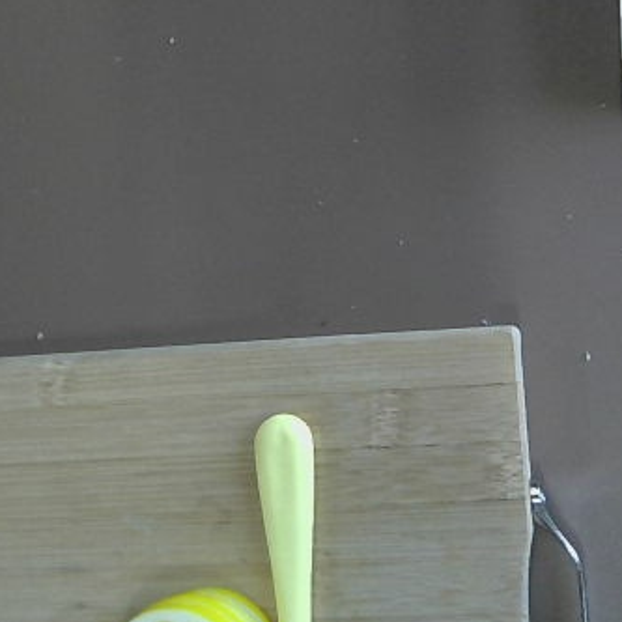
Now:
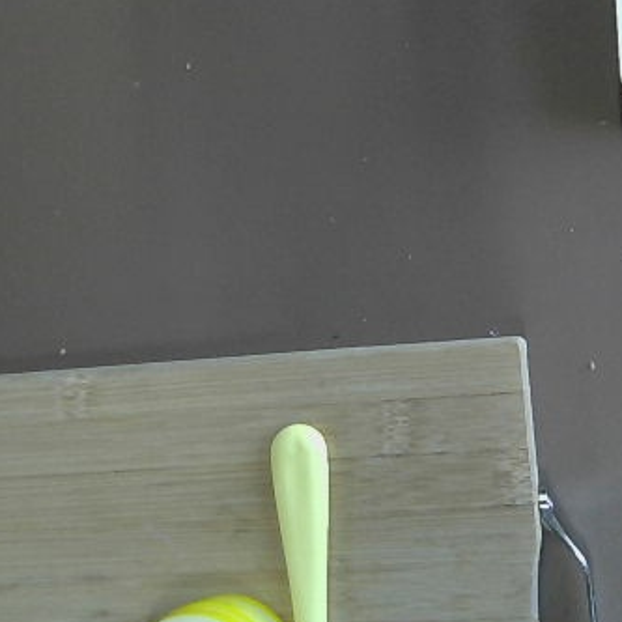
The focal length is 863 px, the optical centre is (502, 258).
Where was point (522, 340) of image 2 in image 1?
[515, 330]
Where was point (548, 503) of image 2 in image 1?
[540, 497]
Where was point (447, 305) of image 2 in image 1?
[439, 292]
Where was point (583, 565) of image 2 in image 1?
[576, 560]
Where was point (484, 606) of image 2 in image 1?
[474, 602]
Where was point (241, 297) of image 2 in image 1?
[226, 282]
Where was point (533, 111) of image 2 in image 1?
[530, 92]
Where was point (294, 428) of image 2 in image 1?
[279, 418]
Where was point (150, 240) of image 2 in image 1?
[131, 220]
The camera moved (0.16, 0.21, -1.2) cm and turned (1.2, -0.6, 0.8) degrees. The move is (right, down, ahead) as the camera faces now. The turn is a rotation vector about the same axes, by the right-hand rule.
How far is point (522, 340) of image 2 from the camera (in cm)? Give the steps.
Match in image 1: (515, 330)
Lens distortion: small
With the camera's turn undone = (515, 330) rotated by (-1.2, 0.6, -0.8) degrees = (525, 348)
Shift in y = 348 − 340 = 8 px, too small to triangulate
Depth by eye ≈ 34.3 cm
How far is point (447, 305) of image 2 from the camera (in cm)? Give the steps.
Match in image 1: (439, 292)
Lens distortion: small
With the camera's turn undone = (439, 292) rotated by (-1.2, 0.6, -0.8) degrees = (449, 311)
Shift in y = 311 − 305 = 6 px, too small to triangulate
Depth by eye ≈ 35.7 cm
